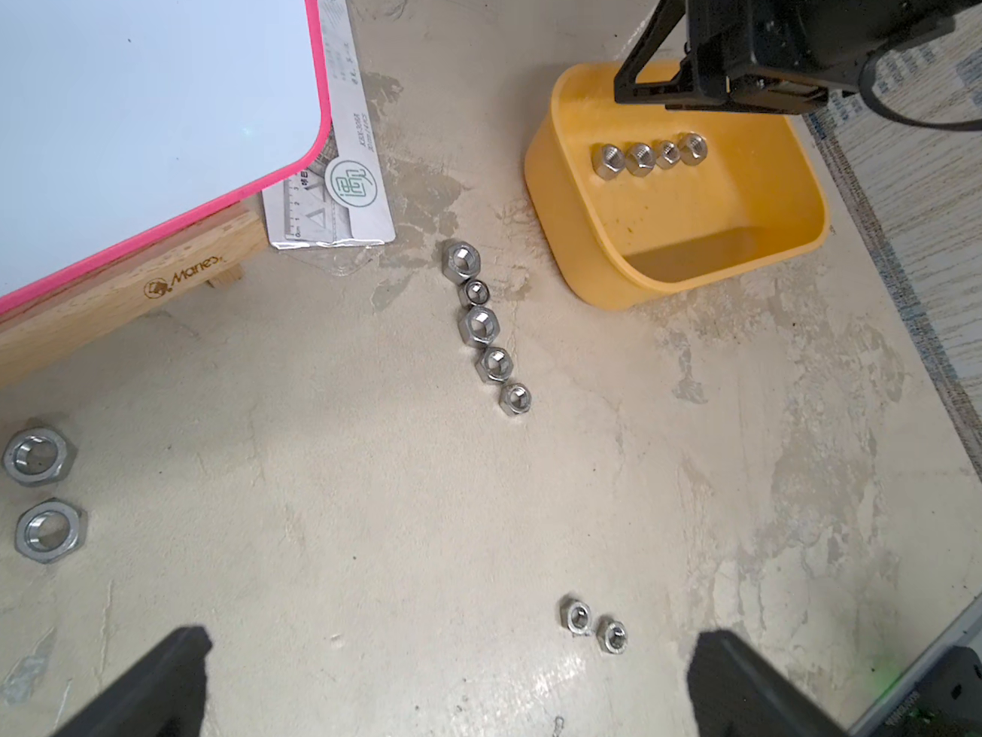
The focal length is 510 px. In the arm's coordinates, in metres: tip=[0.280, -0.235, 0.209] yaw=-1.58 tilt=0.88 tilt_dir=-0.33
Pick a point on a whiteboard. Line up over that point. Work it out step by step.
Whiteboard: pixel (22, 92)
Spot straight below the gripper: (331, 599)
Gap right in the picture ≈ -0.129 m
Gap up in the picture ≈ 0.153 m
Picture right, in the arm's axes = (cos(yaw), sin(yaw)) = (cos(-1.58), sin(-1.58)) = (-0.009, -1.000)
Picture up, in the arm's axes = (-sin(yaw), cos(yaw)) = (1.000, -0.009)
Move = gap right × picture right + gap up × picture up = -0.129 × (-0.009, -1.000) + 0.153 × (1.000, -0.009) = (0.154, 0.128) m
New position = tip + move = (0.280, -0.235) + (0.154, 0.128) = (0.434, -0.107) m
Distance to move = √(0.154² + 0.128²) = 0.200 m
Lined up already (within 0.02 m)? 0.200 ≥ 0.02, so no
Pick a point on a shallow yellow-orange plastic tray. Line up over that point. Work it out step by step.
Shallow yellow-orange plastic tray: pixel (643, 237)
Spot straight below the gripper: (331, 599)
Gap right in the picture ≈ 0.222 m
Gap up in the picture ≈ 0.247 m
Picture right, in the arm's axes = (cos(yaw), sin(yaw)) = (cos(-1.58), sin(-1.58)) = (-0.009, -1.000)
Picture up, in the arm's axes = (-sin(yaw), cos(yaw)) = (1.000, -0.009)
Move = gap right × picture right + gap up × picture up = 0.222 × (-0.009, -1.000) + 0.247 × (1.000, -0.009) = (0.245, -0.224) m
New position = tip + move = (0.280, -0.235) + (0.245, -0.224) = (0.525, -0.459) m
Distance to move = √(0.245² + (-0.224)²) = 0.332 m
Lined up already (within 0.02 m)? 0.332 ≥ 0.02, so no
